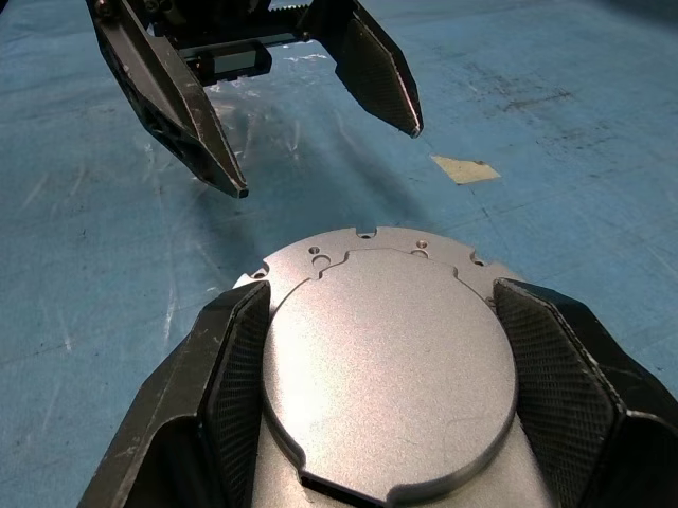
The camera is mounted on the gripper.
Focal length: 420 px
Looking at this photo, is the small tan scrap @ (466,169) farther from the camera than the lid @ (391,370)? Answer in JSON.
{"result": true}

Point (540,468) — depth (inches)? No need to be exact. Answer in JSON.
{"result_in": 3}

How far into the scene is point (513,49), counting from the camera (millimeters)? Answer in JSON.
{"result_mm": 338}

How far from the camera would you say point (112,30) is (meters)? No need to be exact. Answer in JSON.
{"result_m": 0.12}

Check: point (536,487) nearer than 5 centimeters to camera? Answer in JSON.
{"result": false}

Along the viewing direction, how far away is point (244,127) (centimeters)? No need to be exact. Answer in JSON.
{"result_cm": 25}

